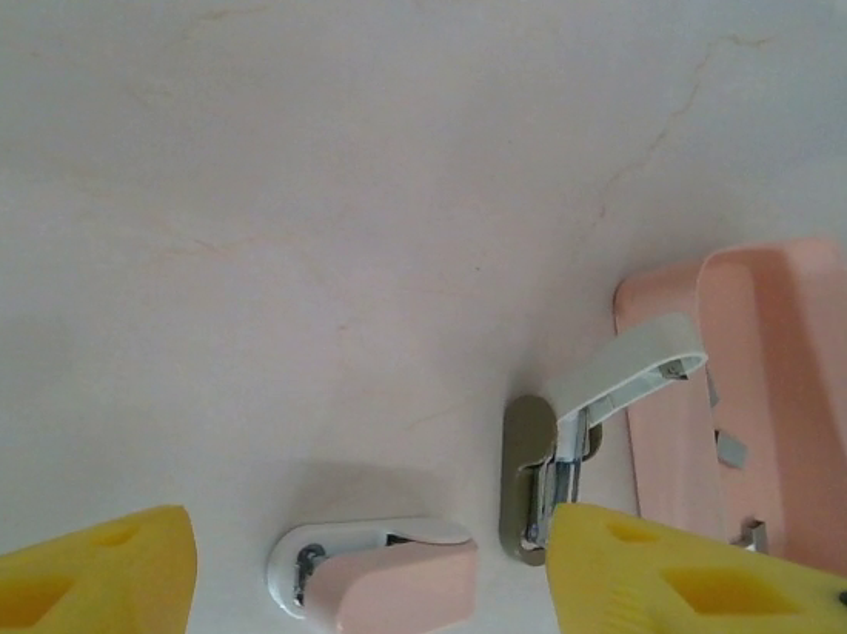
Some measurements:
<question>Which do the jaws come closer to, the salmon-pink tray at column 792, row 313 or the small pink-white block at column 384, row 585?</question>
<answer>the small pink-white block</answer>
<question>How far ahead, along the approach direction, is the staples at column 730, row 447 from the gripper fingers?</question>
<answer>about 174 millimetres</answer>
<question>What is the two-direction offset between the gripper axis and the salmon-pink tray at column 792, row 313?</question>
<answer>right 223 millimetres; down 66 millimetres</answer>
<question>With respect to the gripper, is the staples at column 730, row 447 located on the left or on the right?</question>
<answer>right</answer>
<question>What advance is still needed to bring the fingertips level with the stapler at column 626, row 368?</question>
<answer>about 98 millimetres</answer>
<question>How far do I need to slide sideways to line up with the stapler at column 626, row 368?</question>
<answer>right 83 millimetres</answer>
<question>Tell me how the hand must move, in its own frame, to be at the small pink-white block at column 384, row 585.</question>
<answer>right 4 millimetres; down 66 millimetres; forward 46 millimetres</answer>
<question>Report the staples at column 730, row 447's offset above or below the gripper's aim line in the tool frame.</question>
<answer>down 121 millimetres</answer>
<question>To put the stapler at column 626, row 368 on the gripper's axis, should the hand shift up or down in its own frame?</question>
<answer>down</answer>
